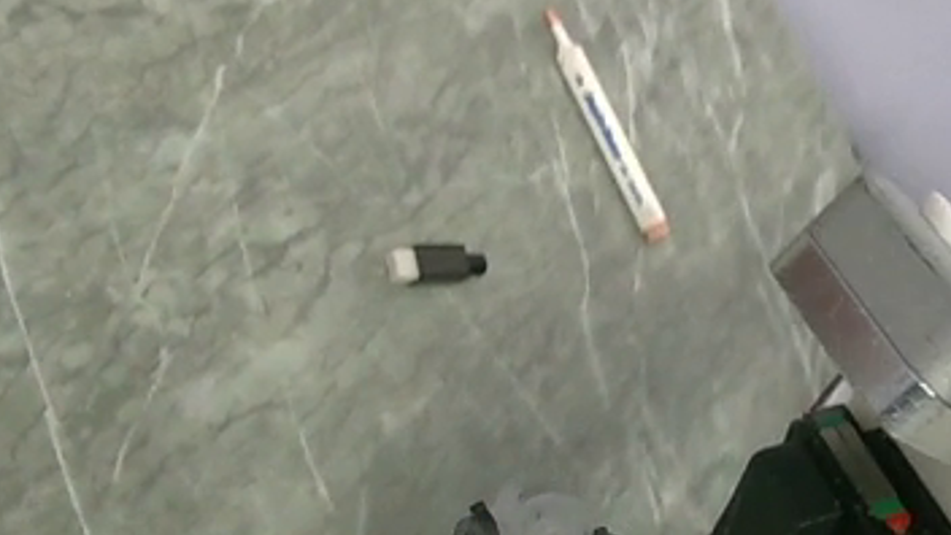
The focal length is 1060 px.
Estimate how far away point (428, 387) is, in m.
0.395
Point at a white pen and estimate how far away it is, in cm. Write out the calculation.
Position in the image: (638, 193)
Endpoints: (546, 11), (660, 238)
Apparent size = √((660 - 546)² + (238 - 11)²) = 254 px
Physical size ≈ 11.4 cm
Depth = focal length × physical size / apparent size = 1060 × 11.4 / 254 = 47.6 cm
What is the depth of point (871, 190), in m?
0.164
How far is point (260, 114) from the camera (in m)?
0.372
